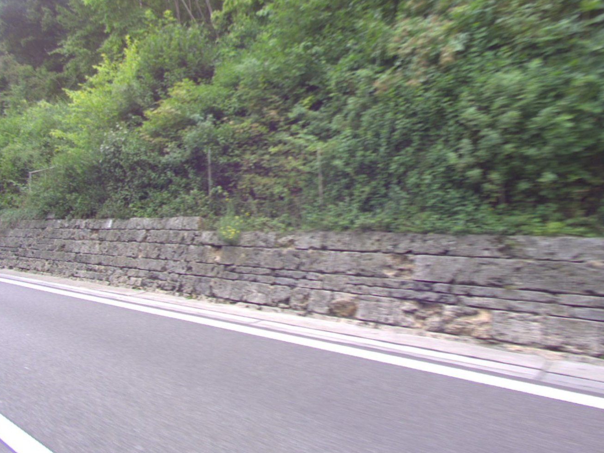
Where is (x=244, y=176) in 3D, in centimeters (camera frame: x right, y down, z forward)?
(-128, -109, 1013)

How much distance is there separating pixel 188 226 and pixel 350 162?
4.11 m

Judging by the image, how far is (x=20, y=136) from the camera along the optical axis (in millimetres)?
17608

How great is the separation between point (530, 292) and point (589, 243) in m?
0.83

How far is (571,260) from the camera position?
5.59 meters

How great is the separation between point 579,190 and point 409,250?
2.45 m

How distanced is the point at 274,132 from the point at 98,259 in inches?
230

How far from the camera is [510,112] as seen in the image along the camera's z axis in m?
6.13

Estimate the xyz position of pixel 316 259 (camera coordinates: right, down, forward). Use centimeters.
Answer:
(24, 54, 769)

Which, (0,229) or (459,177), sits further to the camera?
(0,229)

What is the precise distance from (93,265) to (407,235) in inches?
343

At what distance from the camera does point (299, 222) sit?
8592mm

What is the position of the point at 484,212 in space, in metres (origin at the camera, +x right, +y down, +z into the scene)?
(2.48, -0.19, 6.44)

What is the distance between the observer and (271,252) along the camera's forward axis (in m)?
8.24

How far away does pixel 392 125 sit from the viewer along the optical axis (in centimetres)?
763

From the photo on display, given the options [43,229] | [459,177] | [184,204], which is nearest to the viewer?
[459,177]

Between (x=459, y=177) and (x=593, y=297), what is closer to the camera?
(x=593, y=297)

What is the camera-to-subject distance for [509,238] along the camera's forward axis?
19.7 ft

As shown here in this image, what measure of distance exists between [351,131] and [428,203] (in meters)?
1.84

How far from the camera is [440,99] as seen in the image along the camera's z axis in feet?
23.0

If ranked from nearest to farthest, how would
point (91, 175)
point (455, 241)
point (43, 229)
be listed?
point (455, 241) → point (91, 175) → point (43, 229)

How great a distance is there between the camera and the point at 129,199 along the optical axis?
39.3 ft

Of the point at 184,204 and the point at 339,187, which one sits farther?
the point at 184,204
